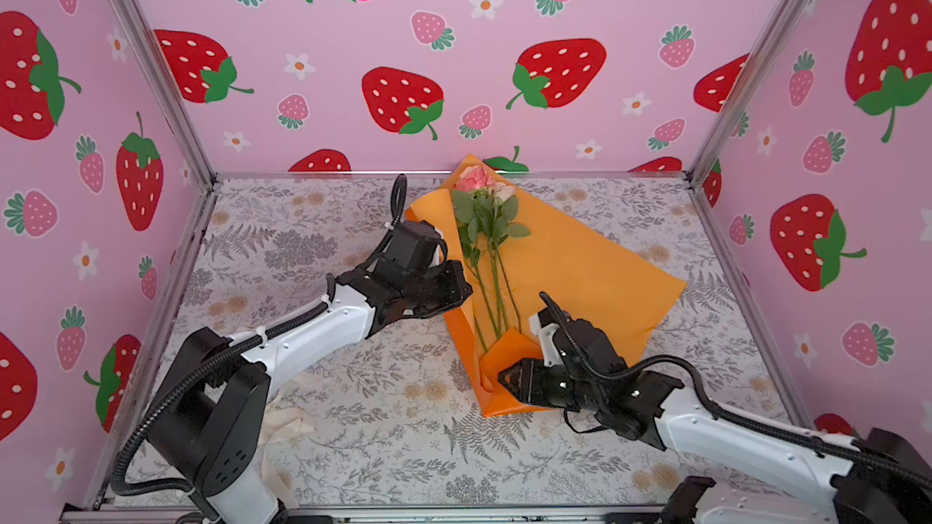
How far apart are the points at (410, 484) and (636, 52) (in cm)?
91.4
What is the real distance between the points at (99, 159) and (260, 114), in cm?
35.5
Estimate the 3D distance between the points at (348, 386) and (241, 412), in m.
0.479
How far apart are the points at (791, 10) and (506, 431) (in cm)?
90.9
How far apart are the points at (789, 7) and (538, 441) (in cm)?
89.4
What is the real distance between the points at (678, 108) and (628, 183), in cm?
20.2
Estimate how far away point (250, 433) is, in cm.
47.8
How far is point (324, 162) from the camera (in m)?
1.258
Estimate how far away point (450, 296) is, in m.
0.772
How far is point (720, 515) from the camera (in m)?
0.609
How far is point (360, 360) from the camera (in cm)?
94.2
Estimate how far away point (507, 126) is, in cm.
117.8
